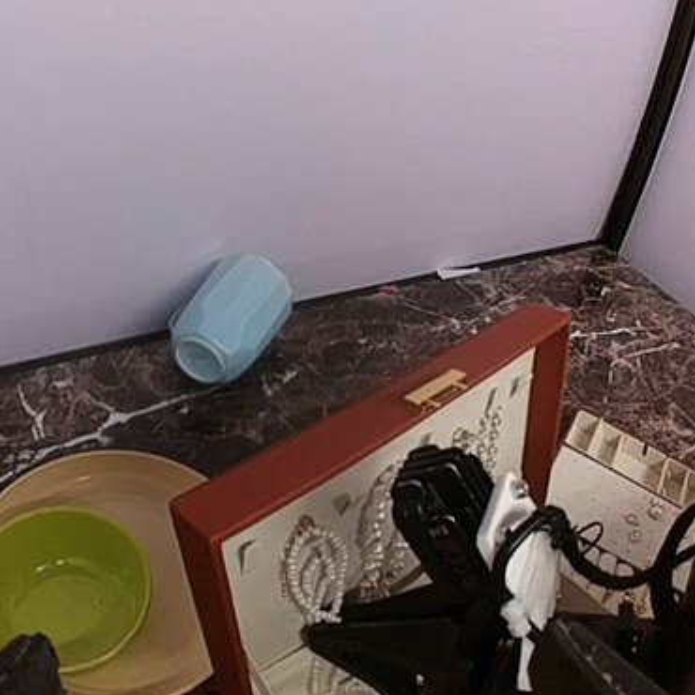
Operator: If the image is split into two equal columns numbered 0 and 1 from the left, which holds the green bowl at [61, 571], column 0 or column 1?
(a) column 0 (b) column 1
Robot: (a)
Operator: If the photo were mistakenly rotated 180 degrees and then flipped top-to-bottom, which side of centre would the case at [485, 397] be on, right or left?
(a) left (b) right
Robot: (a)
